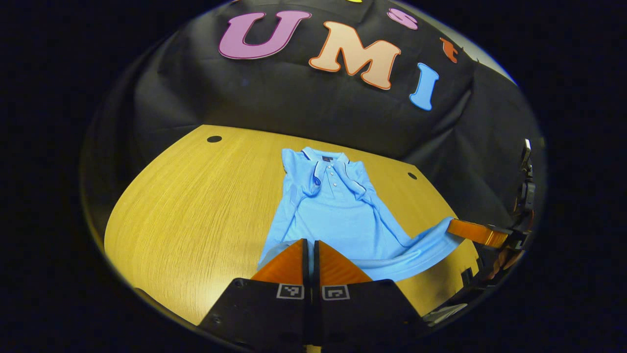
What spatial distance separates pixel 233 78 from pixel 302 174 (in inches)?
17.60

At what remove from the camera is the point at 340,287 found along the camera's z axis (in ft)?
0.213

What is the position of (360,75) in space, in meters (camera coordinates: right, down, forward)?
(0.166, -0.418, 0.423)

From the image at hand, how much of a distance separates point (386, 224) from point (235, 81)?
65.7 cm

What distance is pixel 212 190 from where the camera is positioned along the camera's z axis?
279 mm

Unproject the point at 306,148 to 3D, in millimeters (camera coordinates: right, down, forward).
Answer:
(-22, -113, 507)

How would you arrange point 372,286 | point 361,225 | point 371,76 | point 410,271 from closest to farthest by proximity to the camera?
point 372,286, point 410,271, point 361,225, point 371,76

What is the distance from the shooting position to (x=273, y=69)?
381mm

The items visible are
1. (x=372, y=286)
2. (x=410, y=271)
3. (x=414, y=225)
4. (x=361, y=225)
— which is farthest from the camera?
(x=414, y=225)

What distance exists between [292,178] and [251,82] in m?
0.402

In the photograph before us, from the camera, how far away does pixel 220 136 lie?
18.40 inches

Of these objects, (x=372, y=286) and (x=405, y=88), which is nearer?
(x=372, y=286)

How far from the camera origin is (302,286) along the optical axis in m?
0.067

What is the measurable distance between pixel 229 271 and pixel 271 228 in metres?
0.111

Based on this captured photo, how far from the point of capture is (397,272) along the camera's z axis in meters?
0.185

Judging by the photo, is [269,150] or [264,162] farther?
[269,150]

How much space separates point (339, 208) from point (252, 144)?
34.9 centimetres

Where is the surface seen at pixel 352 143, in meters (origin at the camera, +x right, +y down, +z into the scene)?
(0.165, -0.172, 0.637)

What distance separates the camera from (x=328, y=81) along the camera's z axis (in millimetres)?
436

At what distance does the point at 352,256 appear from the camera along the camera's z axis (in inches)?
9.52

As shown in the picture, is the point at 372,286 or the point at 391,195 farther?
the point at 391,195

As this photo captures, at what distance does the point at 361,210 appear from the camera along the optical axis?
34.4 cm

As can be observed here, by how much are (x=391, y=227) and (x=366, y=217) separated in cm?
6.6
